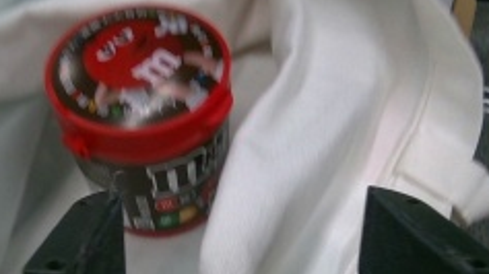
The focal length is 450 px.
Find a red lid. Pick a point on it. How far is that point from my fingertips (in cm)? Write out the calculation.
Where the fingertips would meet: pixel (236, 225), depth ≈ 11.4 cm
Red lid: pixel (139, 66), depth ≈ 14.8 cm
Forward = object depth - fingertip depth = 14.8 - 11.4 = 3.4 cm
Right of the fingertips ≈ -2.9 cm
Down from the fingertips ≈ -5.0 cm
Distance = √(forward² + right² + down²) = √(3.4² + (-2.9)² + (-5.0)²) = 6.7 cm
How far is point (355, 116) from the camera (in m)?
0.178
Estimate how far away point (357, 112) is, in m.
0.178
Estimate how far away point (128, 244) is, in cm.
19.9
